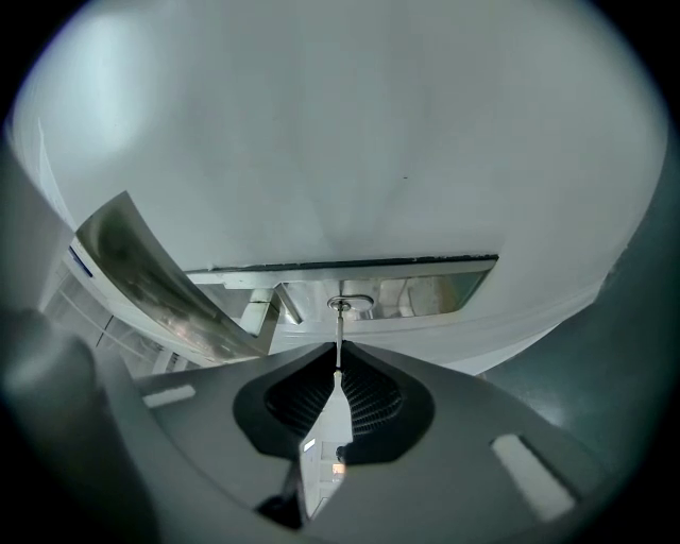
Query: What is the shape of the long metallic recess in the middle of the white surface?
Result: It is a long, narrow shape, roughly a rectangle with slanted ends.
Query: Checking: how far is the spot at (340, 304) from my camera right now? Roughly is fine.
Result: The camera is 15 cm from the spot at (340, 304).
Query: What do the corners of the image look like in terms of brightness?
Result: The corners are dark, fading to black around a rounded view.
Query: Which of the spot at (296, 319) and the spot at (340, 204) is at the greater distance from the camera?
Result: The spot at (296, 319).
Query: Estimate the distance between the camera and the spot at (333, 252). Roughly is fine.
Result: It's 12 cm away.
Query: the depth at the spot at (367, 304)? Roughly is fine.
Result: 15 cm or so.
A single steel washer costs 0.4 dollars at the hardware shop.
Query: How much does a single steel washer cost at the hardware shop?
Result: A single steel washer costs 0.4 dollars.
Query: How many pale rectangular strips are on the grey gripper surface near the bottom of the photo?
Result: Two strips
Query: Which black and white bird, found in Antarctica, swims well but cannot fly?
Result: The penguin swims well but cannot fly.
